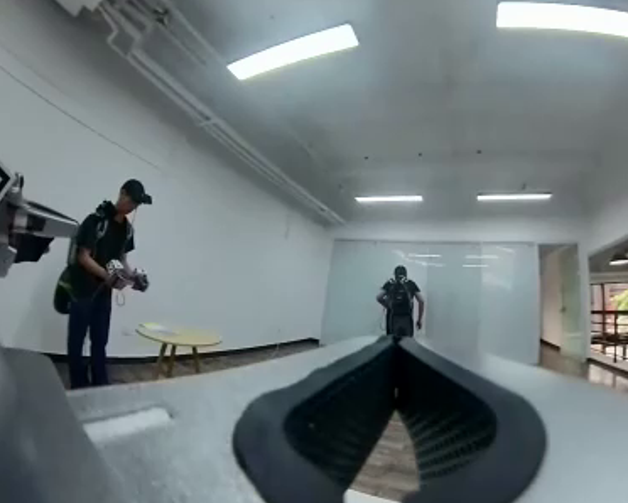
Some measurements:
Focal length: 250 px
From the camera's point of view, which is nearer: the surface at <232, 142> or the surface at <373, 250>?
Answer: the surface at <232, 142>
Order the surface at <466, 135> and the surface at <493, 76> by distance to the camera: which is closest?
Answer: the surface at <493, 76>
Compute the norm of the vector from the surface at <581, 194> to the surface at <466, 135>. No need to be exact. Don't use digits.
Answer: two hundred sixty-six centimetres
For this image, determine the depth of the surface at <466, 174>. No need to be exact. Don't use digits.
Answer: three hundred sixty-seven centimetres
